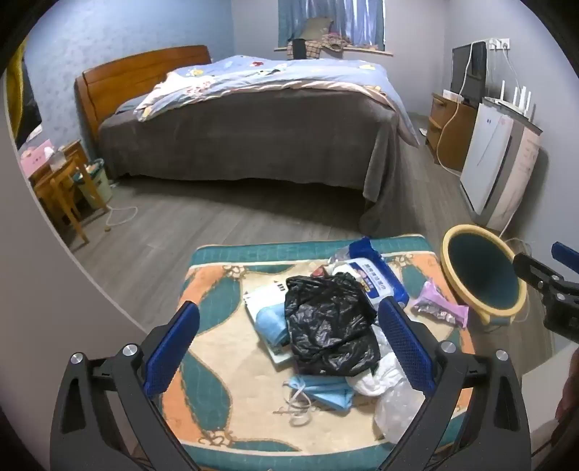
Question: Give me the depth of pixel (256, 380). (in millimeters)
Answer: 270 millimeters.

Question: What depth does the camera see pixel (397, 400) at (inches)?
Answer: 7.8 inches.

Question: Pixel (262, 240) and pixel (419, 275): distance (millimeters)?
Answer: 554 millimeters.

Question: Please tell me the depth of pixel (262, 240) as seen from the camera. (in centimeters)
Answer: 79.9 centimeters.

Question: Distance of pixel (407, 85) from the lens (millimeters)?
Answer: 2120 millimeters.

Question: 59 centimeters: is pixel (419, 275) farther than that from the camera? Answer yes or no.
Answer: No.

